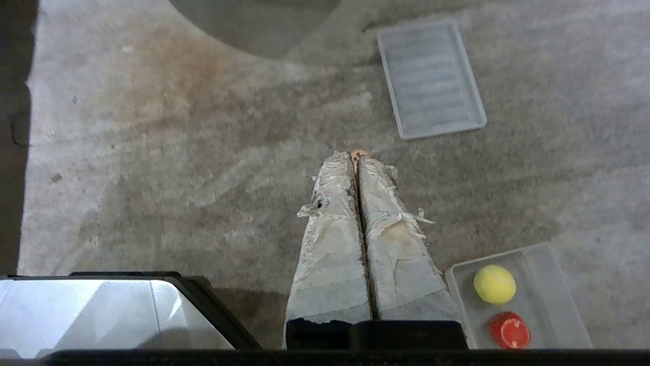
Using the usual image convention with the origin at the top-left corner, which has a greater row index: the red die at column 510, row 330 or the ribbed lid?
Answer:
the red die
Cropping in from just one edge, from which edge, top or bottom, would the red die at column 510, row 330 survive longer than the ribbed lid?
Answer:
top
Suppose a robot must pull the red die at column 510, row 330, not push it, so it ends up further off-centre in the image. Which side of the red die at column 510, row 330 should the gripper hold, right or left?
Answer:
right
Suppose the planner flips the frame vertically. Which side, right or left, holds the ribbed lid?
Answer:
right
